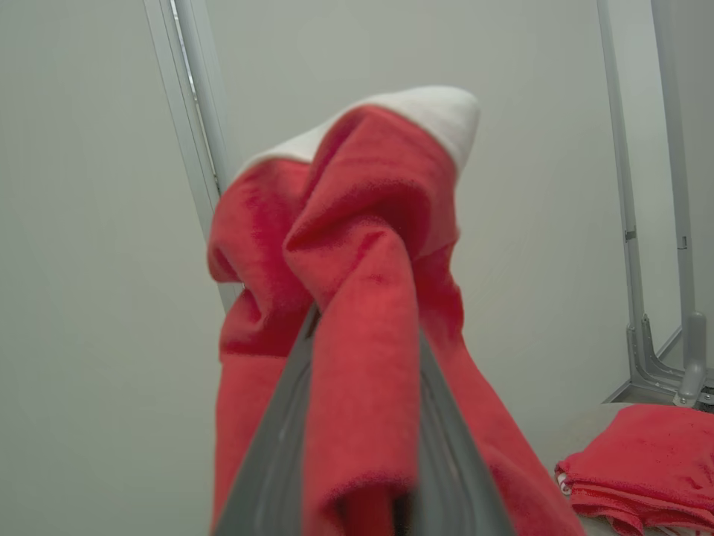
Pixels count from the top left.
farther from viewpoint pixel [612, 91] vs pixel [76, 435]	pixel [612, 91]
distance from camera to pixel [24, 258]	36.3 cm
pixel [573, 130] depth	79.8 cm
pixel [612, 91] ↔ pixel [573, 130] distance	21.0 cm
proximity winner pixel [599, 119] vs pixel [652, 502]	pixel [652, 502]
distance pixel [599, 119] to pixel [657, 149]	17.6 cm
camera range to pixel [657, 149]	86.4 cm
